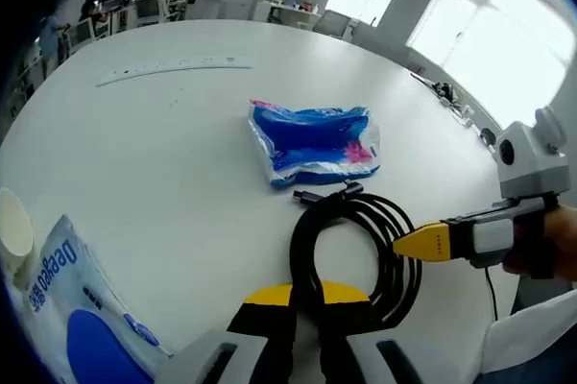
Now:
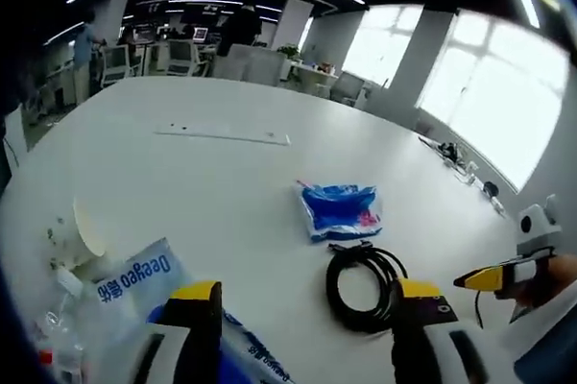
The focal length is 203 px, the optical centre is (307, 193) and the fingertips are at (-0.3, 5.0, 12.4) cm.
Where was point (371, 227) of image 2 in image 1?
[363, 164]
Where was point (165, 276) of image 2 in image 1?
[73, 268]
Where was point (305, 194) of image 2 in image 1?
[258, 116]
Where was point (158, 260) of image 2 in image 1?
[62, 249]
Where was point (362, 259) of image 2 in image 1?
[349, 213]
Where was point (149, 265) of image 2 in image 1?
[54, 258]
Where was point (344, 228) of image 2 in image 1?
[323, 165]
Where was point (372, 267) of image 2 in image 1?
[364, 224]
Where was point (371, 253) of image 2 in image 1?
[361, 203]
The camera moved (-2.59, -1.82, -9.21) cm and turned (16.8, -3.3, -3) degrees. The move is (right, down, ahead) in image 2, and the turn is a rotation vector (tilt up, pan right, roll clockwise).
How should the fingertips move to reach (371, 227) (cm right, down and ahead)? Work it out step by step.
Match in image 1: (363, 164)
Lens distortion: small
With the camera's turn undone = (363, 164) rotated by (-16.8, 3.3, 3) degrees = (376, 227)
Parallax in x = 376 − 371 = 5 px, too small to triangulate
Estimated depth ≈ 30.5 cm
Right of the camera ≈ 10.0 cm
Down from the camera ≈ 5.2 cm
From the fingertips = (right, down, depth) − fingertips = (10.0, 5.2, 30.5) − (-0.3, 5.0, 12.4) = (10.3, 0.2, 18.1) cm
Between the fingers? no
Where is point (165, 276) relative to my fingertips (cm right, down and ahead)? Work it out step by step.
Match in image 1: (73, 268)
Lens distortion: too large to triangulate
Estimated depth ≈ 14.2 cm
Right of the camera ≈ -13.1 cm
Down from the camera ≈ 7.6 cm
From the fingertips = (right, down, depth) − fingertips = (-13.1, 7.6, 14.2) − (-0.3, 5.0, 12.4) = (-12.8, 2.6, 1.8) cm
Between the fingers? no
